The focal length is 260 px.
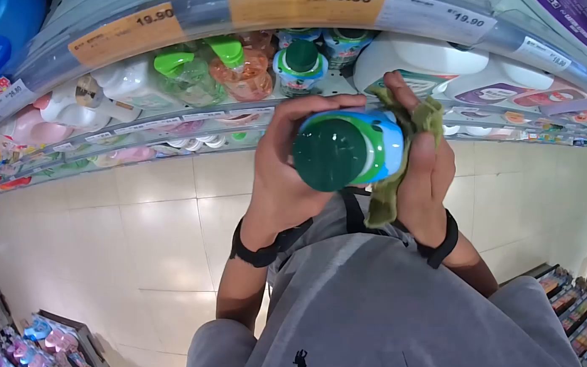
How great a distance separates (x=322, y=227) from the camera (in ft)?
1.408

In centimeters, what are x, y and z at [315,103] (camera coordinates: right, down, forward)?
(1.5, -5.8, 18.3)

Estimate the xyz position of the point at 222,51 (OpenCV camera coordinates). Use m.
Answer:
(-0.091, -0.161, 0.281)

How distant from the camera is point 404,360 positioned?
0.179m

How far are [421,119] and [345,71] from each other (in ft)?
1.123

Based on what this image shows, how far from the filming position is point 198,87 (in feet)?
1.248

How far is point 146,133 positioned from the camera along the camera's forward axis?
0.844 m

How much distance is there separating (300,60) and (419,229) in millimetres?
269

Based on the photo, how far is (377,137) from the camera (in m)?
0.160

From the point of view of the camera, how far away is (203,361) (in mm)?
231

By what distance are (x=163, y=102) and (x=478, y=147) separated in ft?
6.406

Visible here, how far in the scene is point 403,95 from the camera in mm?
189

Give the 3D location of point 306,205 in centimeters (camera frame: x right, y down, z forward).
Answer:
(1.1, 1.8, 21.8)

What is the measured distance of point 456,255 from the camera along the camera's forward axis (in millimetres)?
280

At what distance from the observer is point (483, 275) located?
28.1 cm
